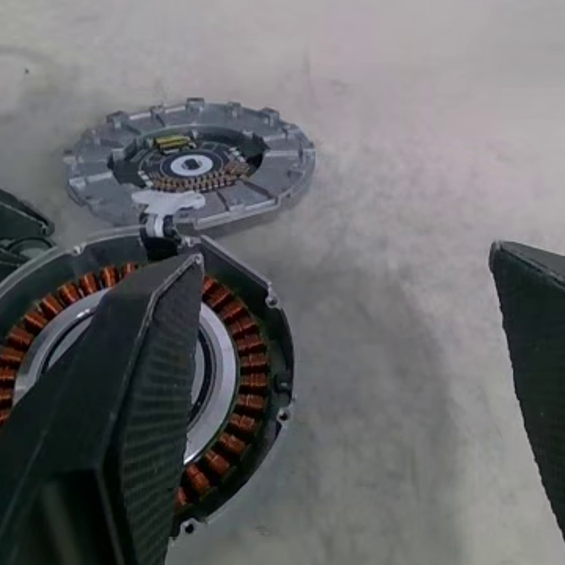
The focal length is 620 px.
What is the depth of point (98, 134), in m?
0.244
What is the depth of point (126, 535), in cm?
6.4
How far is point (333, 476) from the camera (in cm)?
17.0
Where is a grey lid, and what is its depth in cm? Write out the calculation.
Pixel: (239, 156)
Opposite edges: (70, 186), (313, 144)
Apparent size = √((313 - 70)² + (186 - 144)²) = 247 px
Real size ≈ 8.9 cm
Distance = focal length × real size / apparent size = 620 × 8.9 / 247 = 22.3 cm
